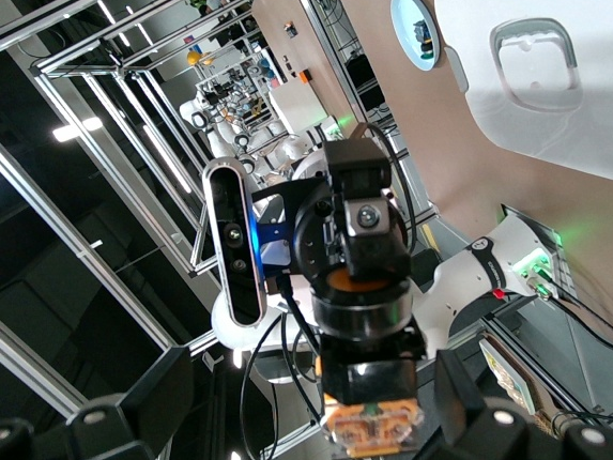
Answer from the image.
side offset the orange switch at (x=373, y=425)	2.5 cm right
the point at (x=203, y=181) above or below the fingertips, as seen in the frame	above
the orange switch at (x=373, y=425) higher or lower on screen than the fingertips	lower
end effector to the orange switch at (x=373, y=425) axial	2.7 cm
